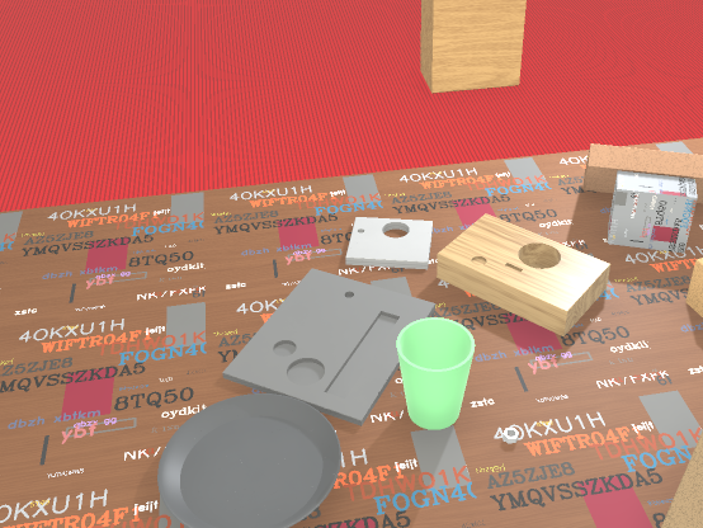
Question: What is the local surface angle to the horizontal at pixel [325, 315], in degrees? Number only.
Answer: 0

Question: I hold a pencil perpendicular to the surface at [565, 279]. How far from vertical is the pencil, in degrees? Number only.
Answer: 0

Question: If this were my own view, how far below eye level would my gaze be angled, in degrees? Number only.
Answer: 38

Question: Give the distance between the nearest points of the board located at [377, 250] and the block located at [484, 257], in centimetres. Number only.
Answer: 1.7

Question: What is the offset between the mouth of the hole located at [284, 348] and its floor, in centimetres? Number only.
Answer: 0.6

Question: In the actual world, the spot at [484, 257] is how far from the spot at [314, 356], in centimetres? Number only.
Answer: 22.4

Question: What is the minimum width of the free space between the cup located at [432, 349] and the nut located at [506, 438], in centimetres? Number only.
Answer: 4.6

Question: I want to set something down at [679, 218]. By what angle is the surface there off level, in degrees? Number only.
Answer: 90

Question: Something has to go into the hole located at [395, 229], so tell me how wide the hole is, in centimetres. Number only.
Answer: 3.3

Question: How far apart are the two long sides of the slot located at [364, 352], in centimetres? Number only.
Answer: 2.3

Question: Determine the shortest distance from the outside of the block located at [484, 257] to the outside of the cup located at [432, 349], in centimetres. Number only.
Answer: 13.6

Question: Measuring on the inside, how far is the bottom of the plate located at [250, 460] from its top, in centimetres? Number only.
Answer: 1.2

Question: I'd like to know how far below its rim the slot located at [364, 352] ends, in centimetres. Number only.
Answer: 0.6

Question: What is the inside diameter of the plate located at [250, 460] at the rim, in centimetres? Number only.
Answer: 15.7

